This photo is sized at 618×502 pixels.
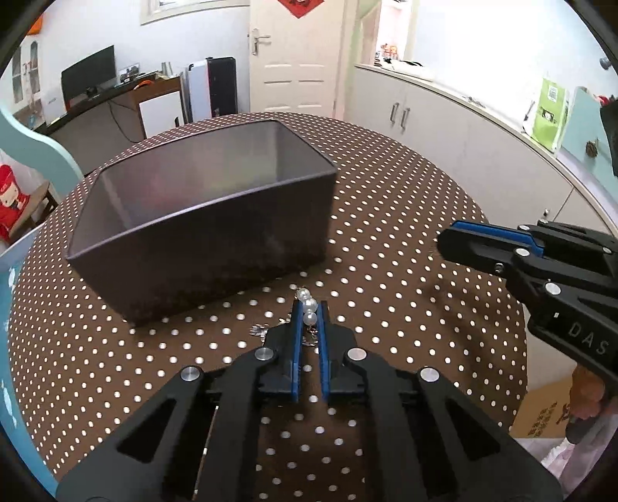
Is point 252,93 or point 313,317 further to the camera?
point 252,93

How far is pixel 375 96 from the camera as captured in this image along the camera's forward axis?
0.962 m

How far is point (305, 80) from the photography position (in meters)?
1.762

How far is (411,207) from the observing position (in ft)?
0.686

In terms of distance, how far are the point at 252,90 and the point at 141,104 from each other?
1010 mm

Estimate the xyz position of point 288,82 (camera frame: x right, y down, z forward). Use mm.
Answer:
(-184, -1472, 1728)

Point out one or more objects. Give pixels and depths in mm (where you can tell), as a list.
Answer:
- brown polka-dot table (386, 216): 197 mm
- cardboard box (541, 409)
- dark grey open box (201, 216): 90 mm

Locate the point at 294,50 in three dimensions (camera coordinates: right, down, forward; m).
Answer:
(-0.125, -1.698, 1.506)

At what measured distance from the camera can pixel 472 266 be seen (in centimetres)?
9.7

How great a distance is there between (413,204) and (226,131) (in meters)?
0.178

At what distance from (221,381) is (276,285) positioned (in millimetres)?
82

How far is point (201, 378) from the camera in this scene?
0.205ft

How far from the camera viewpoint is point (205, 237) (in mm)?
97

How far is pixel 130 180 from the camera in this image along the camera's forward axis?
13.4 cm

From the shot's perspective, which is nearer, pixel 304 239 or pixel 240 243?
pixel 240 243

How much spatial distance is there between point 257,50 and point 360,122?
3.904 ft

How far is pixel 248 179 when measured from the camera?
0.189 m

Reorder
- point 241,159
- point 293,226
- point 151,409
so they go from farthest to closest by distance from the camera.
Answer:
point 241,159 → point 293,226 → point 151,409
